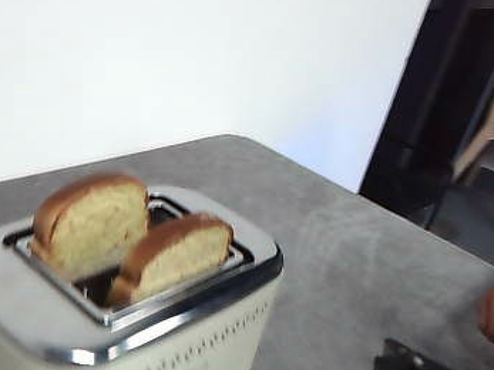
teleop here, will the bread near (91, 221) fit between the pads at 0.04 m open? No
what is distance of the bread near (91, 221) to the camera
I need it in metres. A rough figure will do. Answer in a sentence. Its depth is about 0.48 m.
